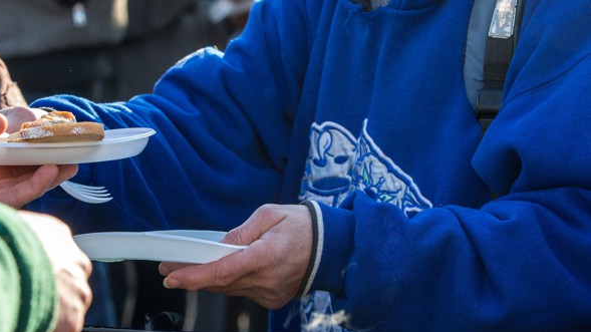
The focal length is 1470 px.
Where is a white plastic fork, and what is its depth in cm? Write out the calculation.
Location: (86, 193)
Opposite edges: (60, 186), (110, 199)
Apparent span = sqrt((110 - 60)^2 + (199 - 186)^2) = 52 px
Physical span ≈ 5.5 cm
Depth = focal length * physical span / apparent span = 1470 * 5.5 / 52 = 155.5 cm
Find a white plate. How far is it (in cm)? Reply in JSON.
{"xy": [58, 149], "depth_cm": 148.3}
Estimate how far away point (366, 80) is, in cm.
157.7
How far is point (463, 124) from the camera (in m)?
1.450
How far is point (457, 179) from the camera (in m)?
1.449
